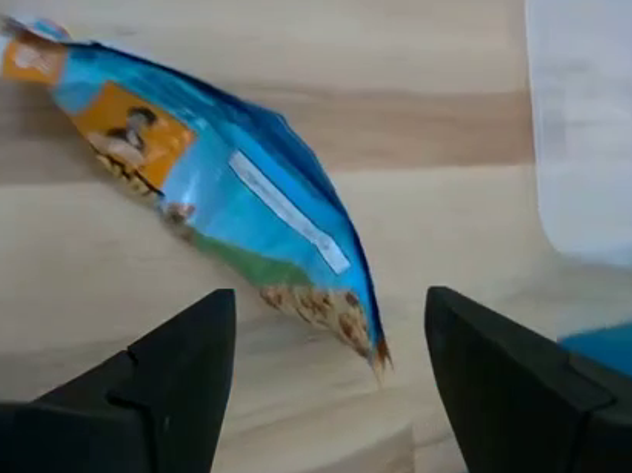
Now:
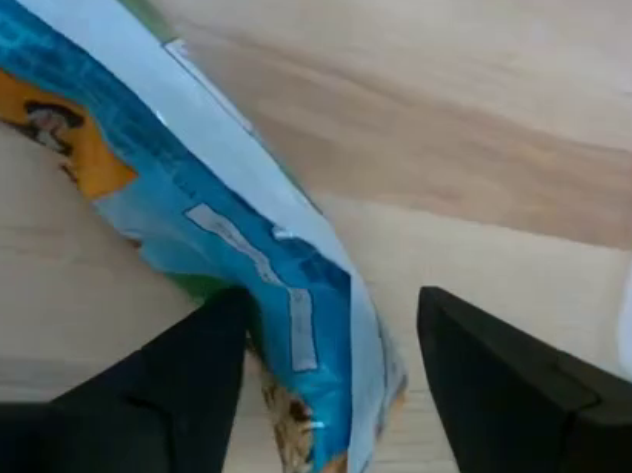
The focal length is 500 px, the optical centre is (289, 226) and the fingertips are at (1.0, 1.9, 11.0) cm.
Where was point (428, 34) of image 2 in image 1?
[330, 45]
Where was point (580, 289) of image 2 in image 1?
[503, 199]
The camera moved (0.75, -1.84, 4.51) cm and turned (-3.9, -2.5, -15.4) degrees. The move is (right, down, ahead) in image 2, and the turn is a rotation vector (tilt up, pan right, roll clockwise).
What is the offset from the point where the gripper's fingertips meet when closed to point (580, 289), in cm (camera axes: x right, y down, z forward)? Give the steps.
Same point in image 1: (503, 199)
Lens distortion: small
Without the rotation = (503, 199) rotated by (3.9, 2.5, 15.4) degrees = (534, 226)
Disparity in y = 226 − 289 = -63 px
Pixels from centre = 226 − 226 = 0 px
Depth = (focal length × move down − pixels from centre × move ahead) ÷ disparity = (500 × (-1.84) − 0 × 4.51) ÷ (-63) = (-920 − 0) ÷ (-63) = -920 ÷ (-63) = 14.6 cm
Right of the camera = (x − centre x) × depth ÷ focal length = (580 − 289) × 14.6 ÷ 500 = 8.5 cm
Down from the camera = (y − centre y) × depth ÷ focal length = (289 − 226) × 14.6 ÷ 500 = 1.8 cm
From the fingertips = (right, down, depth) − fingertips = (8.5, 1.8, 14.6) − (1.0, 1.9, 11.0) = (7.5, -0.1, 3.6) cm
Would closing now pinch that exact spot? no
